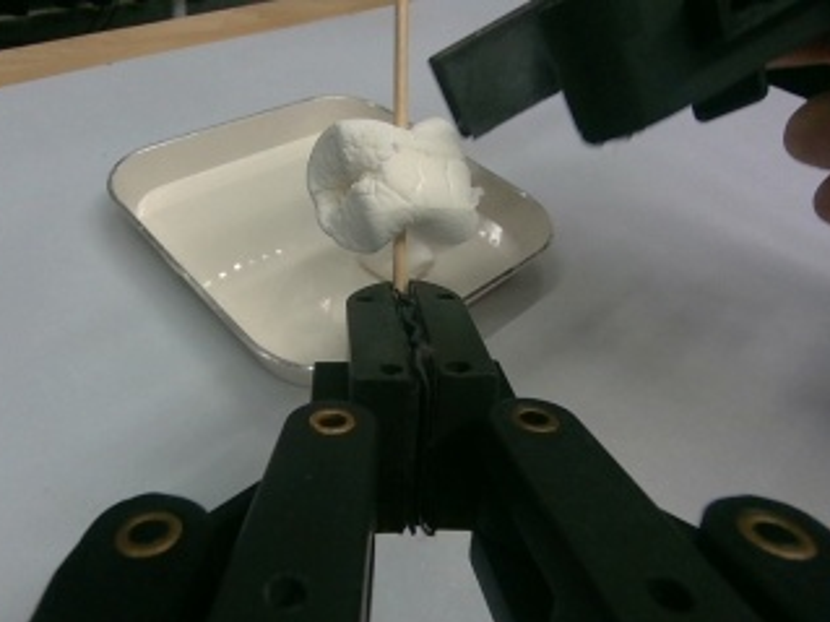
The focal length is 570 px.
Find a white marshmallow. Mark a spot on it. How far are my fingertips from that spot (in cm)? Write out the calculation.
Where the fingertips would meet: pixel (394, 350), depth ~ 11.4 cm
White marshmallow: pixel (394, 183), depth ~ 14.2 cm
Forward = object depth - fingertip depth = 14.2 - 11.4 = 2.8 cm
Right of the fingertips ~ 0.2 cm
Down from the fingertips ~ -4.0 cm
Distance = sqrt(forward**2 + right**2 + down**2) = sqrt(2.8**2 + 0.2**2 + (-4.0)**2) = 4.9 cm
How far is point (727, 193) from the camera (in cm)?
31.2
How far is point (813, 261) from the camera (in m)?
0.276
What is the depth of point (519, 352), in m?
0.215
